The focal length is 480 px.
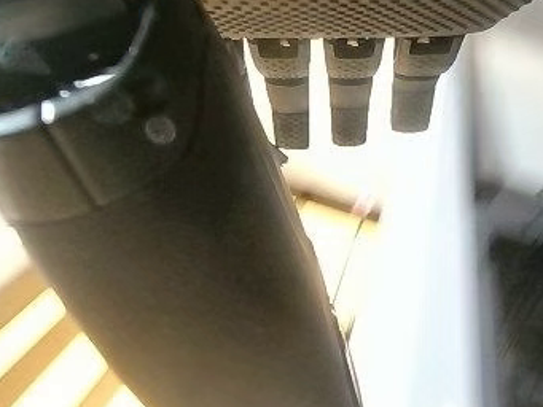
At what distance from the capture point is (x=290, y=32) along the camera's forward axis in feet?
0.30

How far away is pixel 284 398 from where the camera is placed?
74 millimetres

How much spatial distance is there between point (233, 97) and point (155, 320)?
3.0 cm

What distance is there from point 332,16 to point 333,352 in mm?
56

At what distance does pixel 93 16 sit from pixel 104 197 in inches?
0.72

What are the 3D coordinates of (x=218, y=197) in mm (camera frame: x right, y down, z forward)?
(-6, -1, 58)

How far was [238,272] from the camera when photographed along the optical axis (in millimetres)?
62

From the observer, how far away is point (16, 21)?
0.167 feet

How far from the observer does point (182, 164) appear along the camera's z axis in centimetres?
5.5

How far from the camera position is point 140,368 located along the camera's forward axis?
0.07 m

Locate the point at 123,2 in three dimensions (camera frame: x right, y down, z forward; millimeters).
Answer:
(-14, -20, 50)

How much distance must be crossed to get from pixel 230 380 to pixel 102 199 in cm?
3.3

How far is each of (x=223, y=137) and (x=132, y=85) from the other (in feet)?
0.04

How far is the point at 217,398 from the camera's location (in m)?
0.07

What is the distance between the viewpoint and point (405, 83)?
0.15 metres

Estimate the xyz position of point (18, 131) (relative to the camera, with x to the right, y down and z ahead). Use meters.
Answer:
(-0.025, -0.007, 0.052)

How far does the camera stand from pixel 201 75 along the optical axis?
0.181 ft

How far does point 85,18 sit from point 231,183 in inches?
0.87
